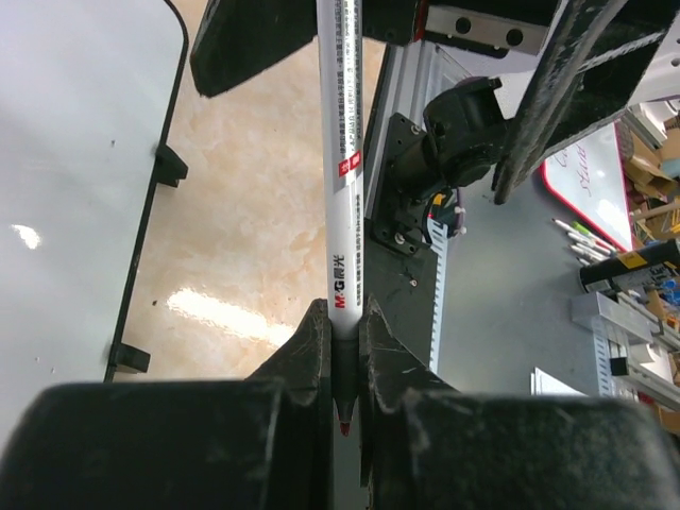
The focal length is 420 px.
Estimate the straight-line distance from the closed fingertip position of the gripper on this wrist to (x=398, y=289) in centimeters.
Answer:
30.8

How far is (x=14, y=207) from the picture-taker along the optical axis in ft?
0.720

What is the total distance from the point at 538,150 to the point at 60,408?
4.39 inches

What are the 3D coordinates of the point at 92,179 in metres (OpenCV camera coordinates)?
(-0.162, -0.049, 0.263)

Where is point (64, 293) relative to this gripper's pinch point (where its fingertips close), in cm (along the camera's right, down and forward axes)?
(-16.3, 0.3, 8.8)

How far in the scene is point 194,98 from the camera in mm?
387

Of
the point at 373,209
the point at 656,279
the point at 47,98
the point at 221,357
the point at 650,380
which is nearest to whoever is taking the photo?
the point at 47,98

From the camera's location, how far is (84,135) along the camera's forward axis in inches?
10.30

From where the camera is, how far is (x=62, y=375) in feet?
0.754

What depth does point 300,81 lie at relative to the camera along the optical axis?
47.7cm

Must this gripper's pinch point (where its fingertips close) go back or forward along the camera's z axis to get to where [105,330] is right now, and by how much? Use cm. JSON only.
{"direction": "forward", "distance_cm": 10.7}

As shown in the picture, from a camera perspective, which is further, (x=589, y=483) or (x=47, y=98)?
(x=47, y=98)

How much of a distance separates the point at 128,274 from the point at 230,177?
14.1 centimetres

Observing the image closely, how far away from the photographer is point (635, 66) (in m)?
0.131

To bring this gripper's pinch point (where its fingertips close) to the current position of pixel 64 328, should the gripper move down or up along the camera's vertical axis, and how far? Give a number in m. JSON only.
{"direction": "down", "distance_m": 0.023}

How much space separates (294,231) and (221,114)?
0.437 ft

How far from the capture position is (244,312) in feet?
1.146

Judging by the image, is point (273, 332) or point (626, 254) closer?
point (273, 332)

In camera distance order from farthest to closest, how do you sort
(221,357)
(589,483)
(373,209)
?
(373,209) > (221,357) > (589,483)

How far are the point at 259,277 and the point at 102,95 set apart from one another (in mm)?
180

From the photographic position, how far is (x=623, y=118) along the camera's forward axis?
3.776 feet

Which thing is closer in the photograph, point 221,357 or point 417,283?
point 221,357

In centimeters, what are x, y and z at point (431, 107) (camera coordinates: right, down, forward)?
(8.6, -14.8, 41.4)

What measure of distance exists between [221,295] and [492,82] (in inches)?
12.45

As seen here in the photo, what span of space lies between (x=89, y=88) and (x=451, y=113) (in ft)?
0.993

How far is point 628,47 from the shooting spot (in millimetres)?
114

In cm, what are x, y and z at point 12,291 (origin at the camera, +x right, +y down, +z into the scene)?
(-17.3, 1.9, 21.3)
